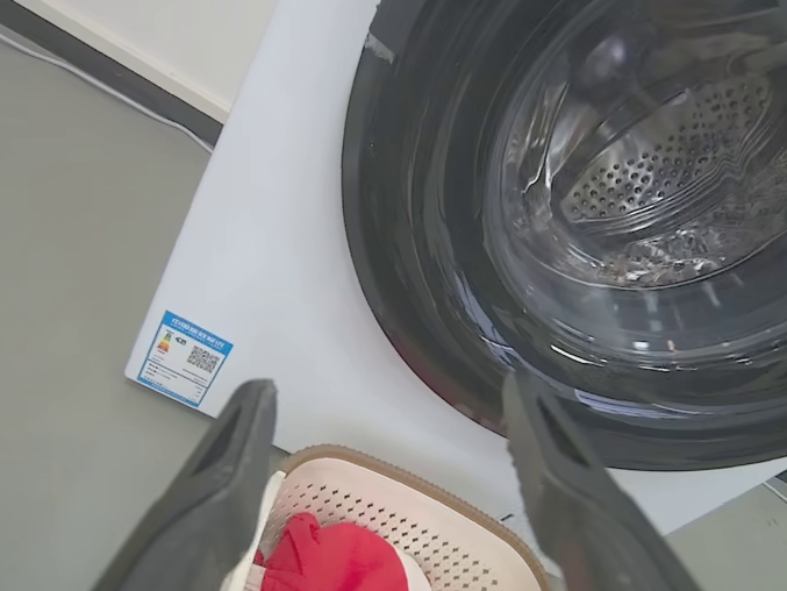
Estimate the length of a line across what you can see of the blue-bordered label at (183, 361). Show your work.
True size ≈ 6.9 cm
Opposite edges: (151, 345), (214, 376)
Size in the image = √((214 − 151)² + (376 − 345)²) = 70 px
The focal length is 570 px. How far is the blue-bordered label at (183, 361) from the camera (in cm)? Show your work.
Distance = focal length × true size / size in the image = 570 × 6.9 / 70 = 56.2 cm
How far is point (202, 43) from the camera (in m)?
0.999
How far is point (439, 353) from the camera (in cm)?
47.2
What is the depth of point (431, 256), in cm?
42.8
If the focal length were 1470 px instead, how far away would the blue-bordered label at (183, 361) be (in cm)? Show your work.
Distance = focal length × true size / size in the image = 1470 × 6.9 / 70 = 144.9 cm
